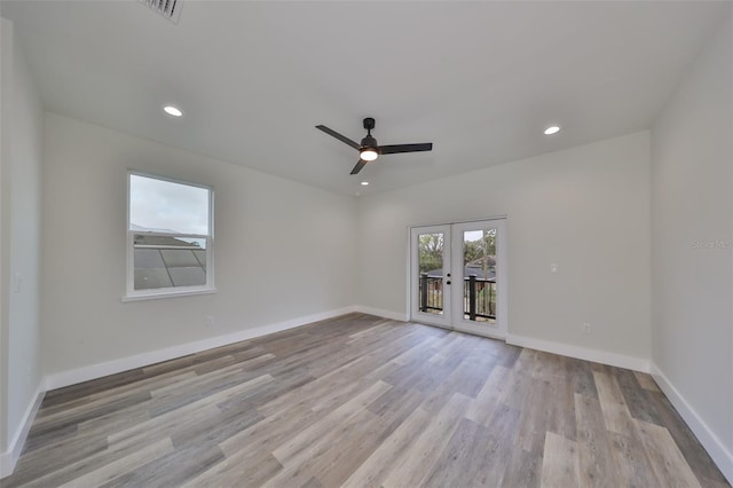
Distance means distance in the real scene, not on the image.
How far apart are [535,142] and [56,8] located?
4.50 meters

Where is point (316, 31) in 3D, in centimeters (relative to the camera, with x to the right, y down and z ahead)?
(-34, -144, 170)

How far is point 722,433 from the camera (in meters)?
1.65

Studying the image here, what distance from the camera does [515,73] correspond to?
2.06 metres

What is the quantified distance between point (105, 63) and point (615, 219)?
17.9 feet

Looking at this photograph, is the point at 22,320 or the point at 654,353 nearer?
the point at 22,320

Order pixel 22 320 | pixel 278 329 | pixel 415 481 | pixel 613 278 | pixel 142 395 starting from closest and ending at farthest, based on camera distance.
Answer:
pixel 415 481 → pixel 22 320 → pixel 142 395 → pixel 613 278 → pixel 278 329

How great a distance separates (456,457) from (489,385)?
1166 millimetres

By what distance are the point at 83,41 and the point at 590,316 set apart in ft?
18.7

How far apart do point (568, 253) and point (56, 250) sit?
6.12 metres

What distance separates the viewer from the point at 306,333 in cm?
437

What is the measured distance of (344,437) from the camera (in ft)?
6.30

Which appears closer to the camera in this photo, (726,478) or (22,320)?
(726,478)

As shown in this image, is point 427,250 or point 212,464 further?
point 427,250

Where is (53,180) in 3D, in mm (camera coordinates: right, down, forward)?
(-3279, -665, 2639)

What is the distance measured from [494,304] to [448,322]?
35.1 inches

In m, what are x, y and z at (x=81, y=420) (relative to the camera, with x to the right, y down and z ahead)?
(-2.37, 1.47, 2.10)

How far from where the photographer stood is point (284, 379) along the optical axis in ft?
9.16

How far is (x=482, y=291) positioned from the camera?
442 centimetres

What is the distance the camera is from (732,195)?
159cm

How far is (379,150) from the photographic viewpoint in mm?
2756

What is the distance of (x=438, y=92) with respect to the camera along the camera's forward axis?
7.53ft

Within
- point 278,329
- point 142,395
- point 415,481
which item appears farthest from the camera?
point 278,329
